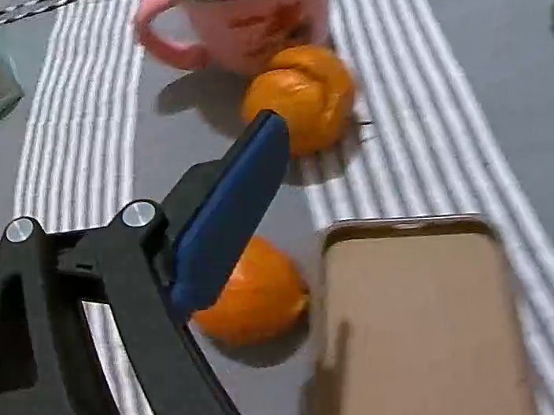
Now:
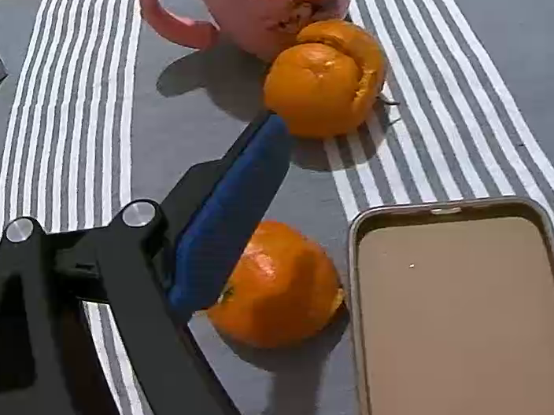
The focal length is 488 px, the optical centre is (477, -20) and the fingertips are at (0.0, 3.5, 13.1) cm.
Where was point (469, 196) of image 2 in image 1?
[433, 212]
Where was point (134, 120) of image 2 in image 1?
[136, 137]
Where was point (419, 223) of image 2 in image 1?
[382, 236]
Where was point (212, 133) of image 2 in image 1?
[204, 147]
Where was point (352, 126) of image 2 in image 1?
[325, 144]
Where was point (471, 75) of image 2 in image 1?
[447, 93]
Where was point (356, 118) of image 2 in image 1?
[327, 137]
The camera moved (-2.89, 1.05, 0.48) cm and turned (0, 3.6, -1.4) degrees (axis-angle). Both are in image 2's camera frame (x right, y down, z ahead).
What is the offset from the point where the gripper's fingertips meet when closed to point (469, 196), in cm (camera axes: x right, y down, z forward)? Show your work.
In image 1: (433, 212)
Lens distortion: large, but it has little effect on this depth
Corrected for the turn = (433, 212) rotated by (0, -3.6, 1.4) degrees = (396, 212)
Shift in x = 396 − 469 = -73 px
Pixels from centre = 396 − 477 = -81 px
Depth = (focal length × move right − pixels from centre × move ahead) / shift = (488 × (-2.89) − (-81) × 0.48) / (-73) = (-1410.32 − (-38.88)) / (-73) = -1371.44 / (-73) = 18.8 cm
Right of the camera ≈ -0.3 cm
Down from the camera ≈ 9.0 cm
Offset = (right, down, depth) − fingertips = (-0.3, 9.0, 18.8) − (0.0, 3.5, 13.1) = (-0.3, 5.5, 5.7) cm
Between the fingers? no
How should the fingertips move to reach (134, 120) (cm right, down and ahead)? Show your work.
In image 1: (136, 137)
Lens distortion: too large to triangulate
Estimated depth ≈ 17.9 cm
Right of the camera ≈ -16.0 cm
Down from the camera ≈ 6.6 cm
Offset = (right, down, depth) − fingertips = (-16.0, 6.6, 17.9) − (0.0, 3.5, 13.1) = (-16.0, 3.1, 4.8) cm
Between the fingers? no
